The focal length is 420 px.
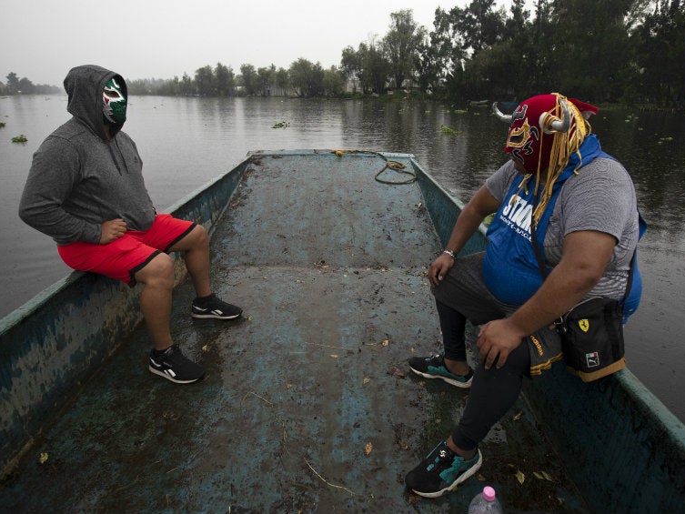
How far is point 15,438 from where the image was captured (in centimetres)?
197

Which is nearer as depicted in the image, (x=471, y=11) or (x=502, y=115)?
(x=502, y=115)

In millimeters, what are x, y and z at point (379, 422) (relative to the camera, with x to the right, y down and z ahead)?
(199, 862, 2170)

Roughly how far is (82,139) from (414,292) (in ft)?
8.19

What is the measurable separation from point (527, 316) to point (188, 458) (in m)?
1.63

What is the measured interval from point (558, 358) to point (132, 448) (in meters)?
1.98

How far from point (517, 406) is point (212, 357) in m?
1.87

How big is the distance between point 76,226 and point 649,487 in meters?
2.80

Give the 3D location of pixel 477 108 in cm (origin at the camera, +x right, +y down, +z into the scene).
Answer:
(1528, -1675, 4633)

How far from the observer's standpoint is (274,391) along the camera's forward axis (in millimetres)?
2401

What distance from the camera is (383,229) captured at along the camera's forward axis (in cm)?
481

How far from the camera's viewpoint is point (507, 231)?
1926mm

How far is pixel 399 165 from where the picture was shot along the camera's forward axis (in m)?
6.77

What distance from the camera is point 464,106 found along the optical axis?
49956 mm

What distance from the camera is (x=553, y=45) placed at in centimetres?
4832

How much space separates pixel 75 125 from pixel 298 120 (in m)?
33.0

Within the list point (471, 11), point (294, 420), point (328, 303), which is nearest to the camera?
point (294, 420)

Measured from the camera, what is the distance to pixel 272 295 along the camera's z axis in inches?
138

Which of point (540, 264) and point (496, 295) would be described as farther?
point (496, 295)

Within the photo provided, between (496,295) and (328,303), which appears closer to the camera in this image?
(496,295)

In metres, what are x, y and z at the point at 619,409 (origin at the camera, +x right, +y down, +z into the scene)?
(1.09, 0.60, 1.57)

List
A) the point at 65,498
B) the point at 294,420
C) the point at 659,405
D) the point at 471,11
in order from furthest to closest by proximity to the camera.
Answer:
the point at 471,11 > the point at 294,420 > the point at 65,498 > the point at 659,405

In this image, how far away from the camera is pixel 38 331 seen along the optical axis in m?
2.12
